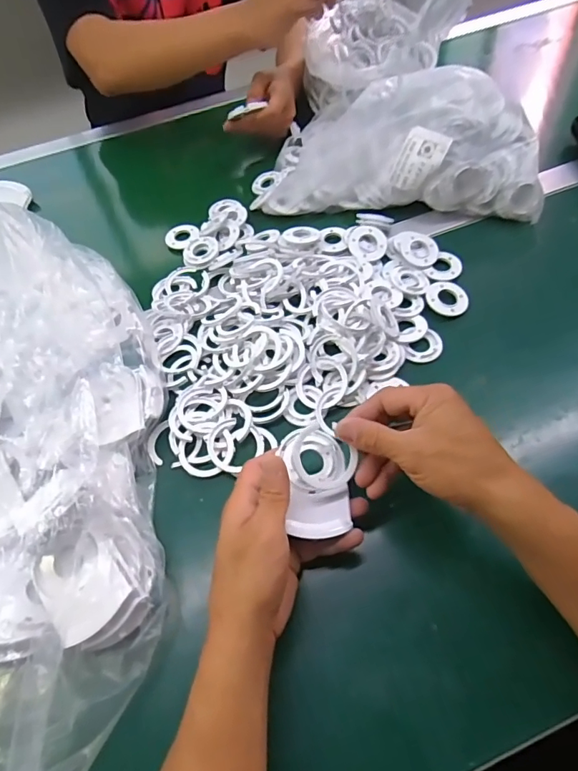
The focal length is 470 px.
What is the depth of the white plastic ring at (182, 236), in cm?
60.6
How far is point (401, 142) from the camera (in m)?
0.521
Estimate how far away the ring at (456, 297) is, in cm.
50.0
